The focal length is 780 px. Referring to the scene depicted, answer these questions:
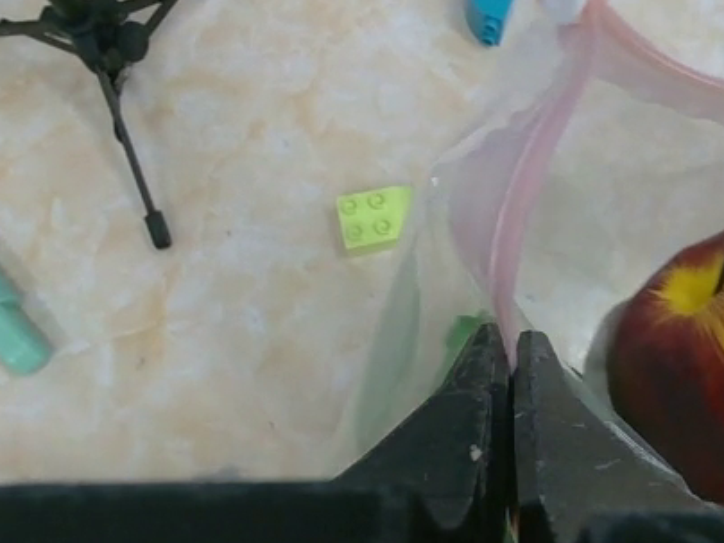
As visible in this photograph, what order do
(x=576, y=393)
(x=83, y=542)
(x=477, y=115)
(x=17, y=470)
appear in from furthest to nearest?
1. (x=477, y=115)
2. (x=17, y=470)
3. (x=576, y=393)
4. (x=83, y=542)

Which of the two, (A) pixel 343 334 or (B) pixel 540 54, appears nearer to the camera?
(A) pixel 343 334

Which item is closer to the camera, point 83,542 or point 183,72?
point 83,542

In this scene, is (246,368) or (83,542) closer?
(83,542)

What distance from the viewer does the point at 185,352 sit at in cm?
46.3

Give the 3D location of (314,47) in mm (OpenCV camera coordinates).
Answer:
(-28, -143, 505)

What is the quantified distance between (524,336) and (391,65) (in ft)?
1.285

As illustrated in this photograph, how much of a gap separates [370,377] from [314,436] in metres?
0.044

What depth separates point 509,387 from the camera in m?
0.110

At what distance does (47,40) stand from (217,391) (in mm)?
224

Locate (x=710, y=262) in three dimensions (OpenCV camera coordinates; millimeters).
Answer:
(88, -2, 184)

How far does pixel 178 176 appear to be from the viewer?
48.9cm

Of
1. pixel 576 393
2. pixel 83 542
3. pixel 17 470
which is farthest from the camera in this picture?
pixel 17 470

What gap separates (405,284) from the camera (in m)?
0.463

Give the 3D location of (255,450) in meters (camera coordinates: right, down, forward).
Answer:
(-0.056, 0.098, 0.447)

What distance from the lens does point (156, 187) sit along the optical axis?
1.601 feet

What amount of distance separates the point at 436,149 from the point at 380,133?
0.118 feet

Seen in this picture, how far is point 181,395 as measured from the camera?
1.500 feet

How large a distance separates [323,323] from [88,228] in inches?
5.80

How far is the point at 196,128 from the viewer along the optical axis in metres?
0.496

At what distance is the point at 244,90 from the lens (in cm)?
50.0

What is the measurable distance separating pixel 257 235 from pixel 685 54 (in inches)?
11.94

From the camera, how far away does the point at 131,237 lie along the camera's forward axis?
48.1 cm
